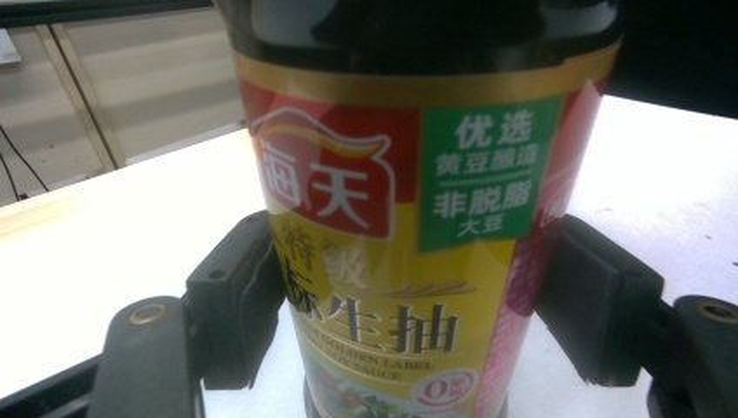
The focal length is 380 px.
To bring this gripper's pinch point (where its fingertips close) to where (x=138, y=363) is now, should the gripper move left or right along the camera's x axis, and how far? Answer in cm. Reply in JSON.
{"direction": "left", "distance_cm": 4.3}

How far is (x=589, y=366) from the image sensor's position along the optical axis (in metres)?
0.070

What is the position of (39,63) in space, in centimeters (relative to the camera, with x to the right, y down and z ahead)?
(-89.4, -39.4, 101.9)

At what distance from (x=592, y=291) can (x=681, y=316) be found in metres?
0.013

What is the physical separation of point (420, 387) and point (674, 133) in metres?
0.391

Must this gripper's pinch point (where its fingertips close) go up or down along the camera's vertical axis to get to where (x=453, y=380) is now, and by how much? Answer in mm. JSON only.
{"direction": "down", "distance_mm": 22}

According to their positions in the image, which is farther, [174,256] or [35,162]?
[35,162]

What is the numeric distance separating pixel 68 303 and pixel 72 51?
4.005 ft

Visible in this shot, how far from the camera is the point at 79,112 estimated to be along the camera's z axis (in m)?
1.126

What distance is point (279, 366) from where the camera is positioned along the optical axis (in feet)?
0.516

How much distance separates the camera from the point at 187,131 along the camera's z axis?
4.562 ft

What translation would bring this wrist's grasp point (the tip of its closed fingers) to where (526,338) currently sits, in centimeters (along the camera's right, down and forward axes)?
(5.9, 5.1, 5.3)

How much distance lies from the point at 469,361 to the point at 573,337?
2.9 centimetres

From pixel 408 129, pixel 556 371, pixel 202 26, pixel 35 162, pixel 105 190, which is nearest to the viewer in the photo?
pixel 408 129

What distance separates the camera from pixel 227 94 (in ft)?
4.738

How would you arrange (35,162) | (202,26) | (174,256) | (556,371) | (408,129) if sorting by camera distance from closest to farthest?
1. (408,129)
2. (556,371)
3. (174,256)
4. (35,162)
5. (202,26)

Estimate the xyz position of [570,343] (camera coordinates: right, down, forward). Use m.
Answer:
(0.041, 0.028, 0.076)

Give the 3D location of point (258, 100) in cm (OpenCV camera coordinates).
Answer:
(-1.3, -1.2, 4.3)

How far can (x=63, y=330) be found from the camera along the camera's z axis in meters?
0.175

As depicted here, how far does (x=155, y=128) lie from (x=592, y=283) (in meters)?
1.491

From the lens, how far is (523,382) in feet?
0.489

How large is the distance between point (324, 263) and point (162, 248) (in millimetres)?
206

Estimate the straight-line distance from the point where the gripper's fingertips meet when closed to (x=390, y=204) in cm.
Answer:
7.2

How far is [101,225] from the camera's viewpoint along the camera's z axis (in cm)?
24.2

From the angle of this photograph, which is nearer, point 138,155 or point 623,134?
point 623,134

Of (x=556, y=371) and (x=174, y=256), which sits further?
(x=174, y=256)

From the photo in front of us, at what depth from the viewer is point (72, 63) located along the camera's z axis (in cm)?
107.3
